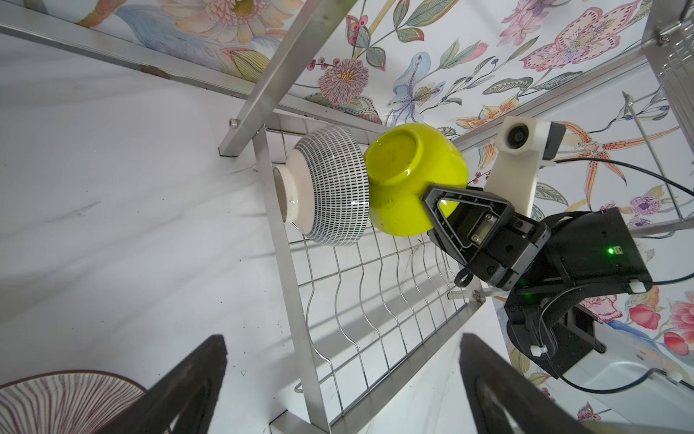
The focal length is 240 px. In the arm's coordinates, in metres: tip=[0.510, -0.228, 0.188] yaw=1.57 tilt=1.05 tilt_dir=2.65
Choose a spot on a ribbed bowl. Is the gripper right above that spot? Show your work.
Ribbed bowl: pixel (329, 148)
Going straight down, the gripper lands at: (217, 337)
Offset right in the image: about 0.030 m
Offset up in the image: about 0.134 m
Image right, in the arm's axes = (cos(yaw), sin(yaw)) = (cos(1.57), sin(1.57)) = (0.001, 1.000)
Image up, in the arm's axes = (-sin(yaw), cos(yaw)) = (-1.000, 0.001)
Move = offset right * image right + offset up * image up = 0.030 * (0.001, 1.000) + 0.134 * (-1.000, 0.001) = (-0.134, 0.030) m
New position = tip + move = (0.510, -0.228) + (-0.134, 0.030) = (0.376, -0.198) m
Distance to move = sqrt((-0.134)^2 + 0.030^2) = 0.137 m
Lined up (within 0.02 m)? 0.137 >= 0.02, so no
